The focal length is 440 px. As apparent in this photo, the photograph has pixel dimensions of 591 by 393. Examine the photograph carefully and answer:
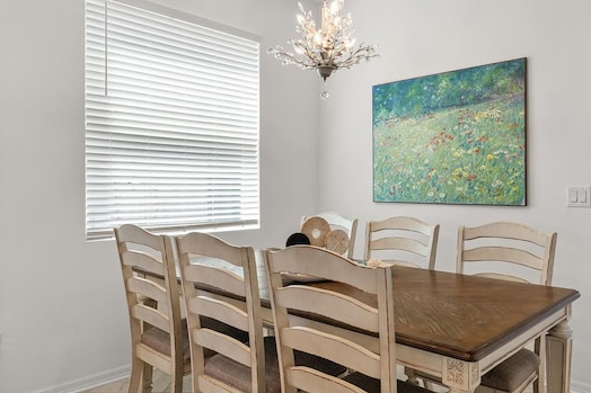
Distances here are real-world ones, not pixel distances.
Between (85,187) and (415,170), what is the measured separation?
2.24 meters

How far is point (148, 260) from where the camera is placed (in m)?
1.95

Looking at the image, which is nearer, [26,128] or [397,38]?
[26,128]

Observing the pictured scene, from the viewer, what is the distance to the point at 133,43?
2.85 metres

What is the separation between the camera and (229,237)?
3328mm

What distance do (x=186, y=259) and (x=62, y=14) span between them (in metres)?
1.77

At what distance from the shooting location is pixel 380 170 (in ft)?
11.4

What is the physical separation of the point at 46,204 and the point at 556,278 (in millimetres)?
2975

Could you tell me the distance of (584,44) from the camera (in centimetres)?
241

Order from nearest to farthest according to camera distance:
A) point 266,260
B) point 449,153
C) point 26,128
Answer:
point 266,260 → point 26,128 → point 449,153

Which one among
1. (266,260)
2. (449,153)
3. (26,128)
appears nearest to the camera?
(266,260)

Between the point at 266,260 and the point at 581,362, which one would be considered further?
the point at 581,362

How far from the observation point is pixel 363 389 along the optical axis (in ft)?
5.10

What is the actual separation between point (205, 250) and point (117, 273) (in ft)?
4.72

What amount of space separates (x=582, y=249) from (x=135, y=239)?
7.90 ft

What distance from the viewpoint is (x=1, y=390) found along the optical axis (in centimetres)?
237

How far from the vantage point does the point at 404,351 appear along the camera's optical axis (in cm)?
128

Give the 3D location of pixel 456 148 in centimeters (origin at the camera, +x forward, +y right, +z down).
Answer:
(299, 112, -34)

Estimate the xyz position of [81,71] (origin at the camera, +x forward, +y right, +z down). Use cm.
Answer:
(262, -126, -74)

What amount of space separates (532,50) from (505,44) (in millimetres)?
179

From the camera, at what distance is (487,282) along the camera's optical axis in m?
1.93

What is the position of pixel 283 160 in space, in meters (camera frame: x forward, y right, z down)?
(3.72, -0.10, -0.31)

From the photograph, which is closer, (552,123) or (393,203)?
(552,123)
